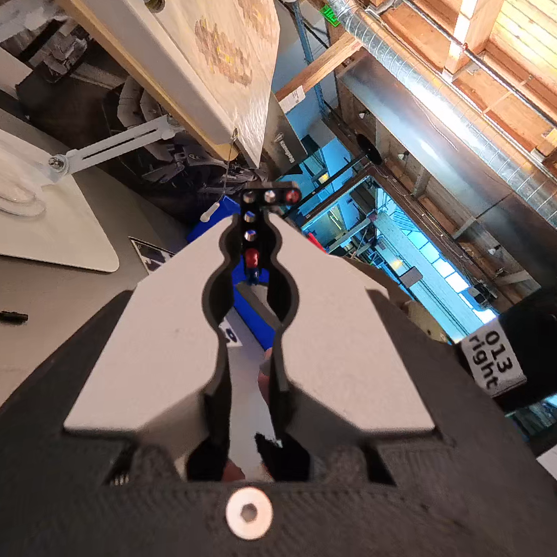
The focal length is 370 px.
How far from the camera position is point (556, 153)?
12.316ft

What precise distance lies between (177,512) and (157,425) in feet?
0.056

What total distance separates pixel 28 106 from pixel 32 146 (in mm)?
86

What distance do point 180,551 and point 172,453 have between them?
0.024m

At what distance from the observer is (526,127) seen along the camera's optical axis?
3.877m

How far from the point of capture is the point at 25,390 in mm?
69

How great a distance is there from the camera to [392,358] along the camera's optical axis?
0.260ft

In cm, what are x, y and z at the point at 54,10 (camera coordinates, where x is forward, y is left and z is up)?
(18.5, 12.3, 14.7)

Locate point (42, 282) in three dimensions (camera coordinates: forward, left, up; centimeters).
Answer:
(26.1, 17.5, -0.2)

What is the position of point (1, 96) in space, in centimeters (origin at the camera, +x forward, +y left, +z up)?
(38.2, 31.3, 20.5)

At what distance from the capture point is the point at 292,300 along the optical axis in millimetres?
94

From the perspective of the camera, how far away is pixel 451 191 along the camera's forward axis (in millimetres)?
4349

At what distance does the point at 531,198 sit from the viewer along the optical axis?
358.1cm

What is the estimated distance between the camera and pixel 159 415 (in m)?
0.065

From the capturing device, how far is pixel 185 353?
0.252 feet
